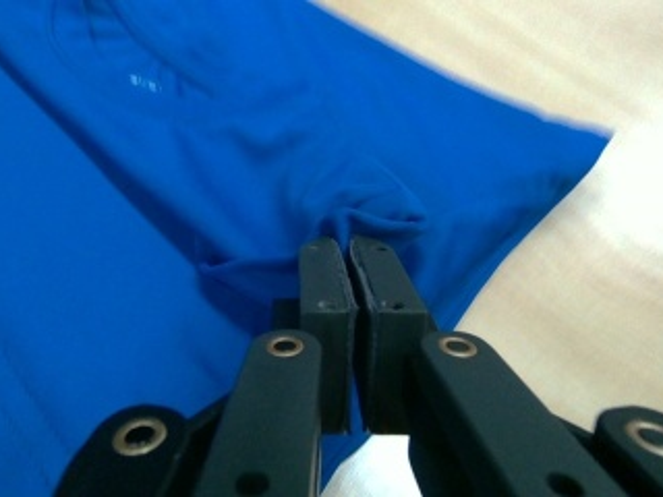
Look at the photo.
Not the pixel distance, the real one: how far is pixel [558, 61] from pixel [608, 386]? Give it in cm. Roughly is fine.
17 cm
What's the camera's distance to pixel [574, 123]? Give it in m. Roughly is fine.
0.20 m
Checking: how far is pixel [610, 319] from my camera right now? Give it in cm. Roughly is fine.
15 cm
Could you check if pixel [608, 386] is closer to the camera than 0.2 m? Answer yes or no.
yes
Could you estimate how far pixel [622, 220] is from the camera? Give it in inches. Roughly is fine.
7 in
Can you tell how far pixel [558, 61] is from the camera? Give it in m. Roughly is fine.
0.23 m
